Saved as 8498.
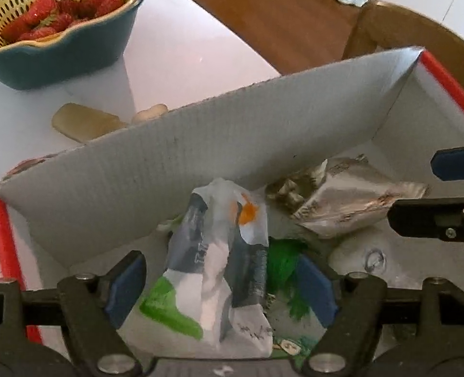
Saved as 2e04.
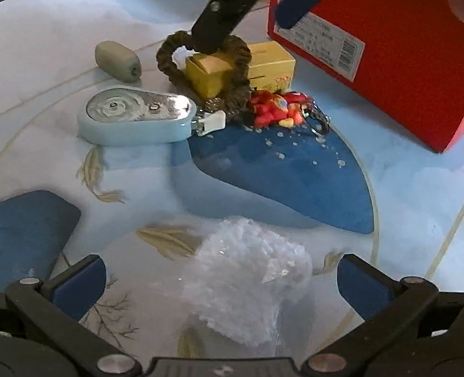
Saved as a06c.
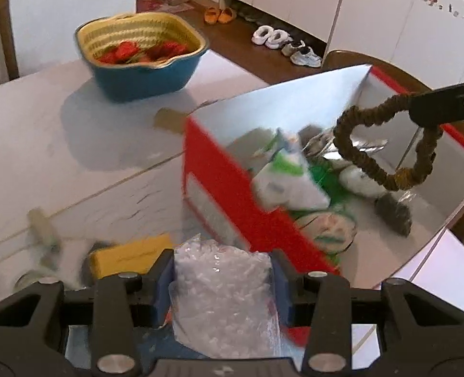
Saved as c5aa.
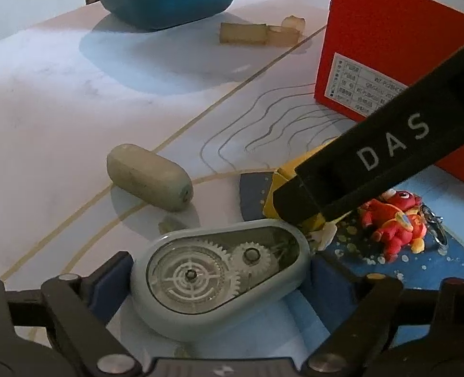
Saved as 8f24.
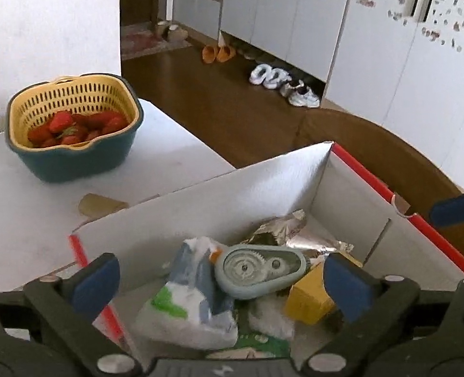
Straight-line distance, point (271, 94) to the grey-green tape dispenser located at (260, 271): 209.3 cm.
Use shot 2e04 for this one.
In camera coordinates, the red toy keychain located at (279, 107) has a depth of 23.5 cm.
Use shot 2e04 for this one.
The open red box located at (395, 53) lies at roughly 23.1 cm from the camera.
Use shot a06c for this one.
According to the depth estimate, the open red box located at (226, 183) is 28.9 cm from the camera.
